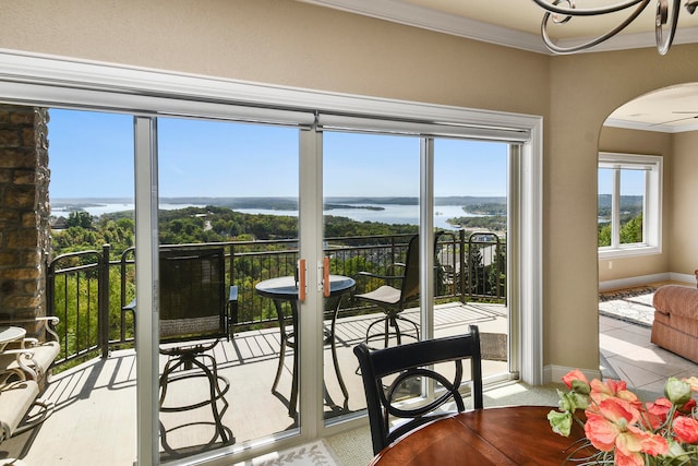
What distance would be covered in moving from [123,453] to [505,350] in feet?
9.06

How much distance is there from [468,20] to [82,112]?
7.85 feet

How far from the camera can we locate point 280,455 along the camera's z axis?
7.73 feet

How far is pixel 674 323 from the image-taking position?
12.8 feet

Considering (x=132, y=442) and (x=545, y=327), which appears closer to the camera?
(x=132, y=442)

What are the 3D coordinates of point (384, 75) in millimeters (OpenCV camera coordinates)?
(224, -992, 2561)

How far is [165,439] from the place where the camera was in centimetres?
219

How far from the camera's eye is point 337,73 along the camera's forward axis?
242cm

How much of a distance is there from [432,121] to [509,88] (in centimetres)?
79

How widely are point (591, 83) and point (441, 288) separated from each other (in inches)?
76.7

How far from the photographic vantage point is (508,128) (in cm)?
301

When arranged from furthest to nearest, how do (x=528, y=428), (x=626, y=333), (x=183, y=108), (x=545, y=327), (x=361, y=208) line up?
(x=626, y=333)
(x=545, y=327)
(x=361, y=208)
(x=183, y=108)
(x=528, y=428)

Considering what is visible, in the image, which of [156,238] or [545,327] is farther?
[545,327]

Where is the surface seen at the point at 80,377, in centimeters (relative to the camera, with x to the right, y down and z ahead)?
(-137, 73, 206)

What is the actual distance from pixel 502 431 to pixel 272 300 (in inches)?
60.4

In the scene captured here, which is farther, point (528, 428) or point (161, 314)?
point (161, 314)

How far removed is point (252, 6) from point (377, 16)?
0.77 meters

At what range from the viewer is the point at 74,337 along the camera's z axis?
6.73ft

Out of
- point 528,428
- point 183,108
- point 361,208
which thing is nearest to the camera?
point 528,428

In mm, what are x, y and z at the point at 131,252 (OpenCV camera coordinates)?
(-1126, 102, 2098)

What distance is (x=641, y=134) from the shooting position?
6867 mm

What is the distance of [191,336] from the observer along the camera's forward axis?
7.45 feet

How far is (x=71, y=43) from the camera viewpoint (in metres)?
1.86
